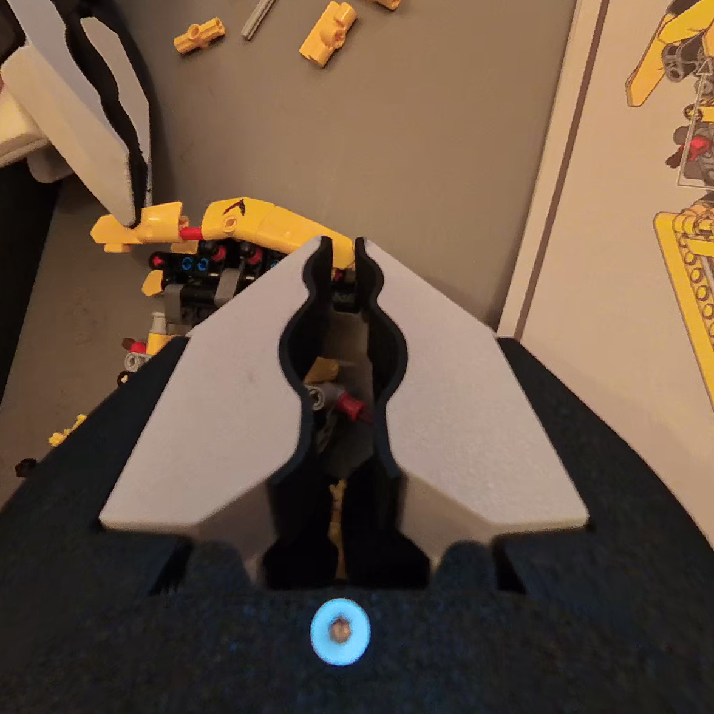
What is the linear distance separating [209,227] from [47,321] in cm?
13.8

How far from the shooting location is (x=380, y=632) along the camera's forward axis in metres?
0.054

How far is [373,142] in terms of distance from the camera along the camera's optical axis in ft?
0.583

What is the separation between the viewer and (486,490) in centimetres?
7.1

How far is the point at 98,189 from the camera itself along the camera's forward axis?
16.5 centimetres

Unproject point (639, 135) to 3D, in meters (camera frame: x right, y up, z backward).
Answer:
(0.084, 0.067, -0.139)

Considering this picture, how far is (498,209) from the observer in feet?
0.524

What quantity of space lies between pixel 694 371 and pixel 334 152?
0.139 m

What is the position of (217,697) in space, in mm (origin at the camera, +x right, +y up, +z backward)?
(-13, -31, -50)

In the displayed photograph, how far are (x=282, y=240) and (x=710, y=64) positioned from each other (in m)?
0.137

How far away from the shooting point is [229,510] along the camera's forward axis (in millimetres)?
68

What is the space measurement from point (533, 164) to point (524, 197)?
0.011 m

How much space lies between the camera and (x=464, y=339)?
96 mm

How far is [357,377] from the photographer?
17.8 cm

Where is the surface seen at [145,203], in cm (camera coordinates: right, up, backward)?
(-8.2, 6.0, -18.0)

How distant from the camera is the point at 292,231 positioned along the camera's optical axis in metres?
0.158
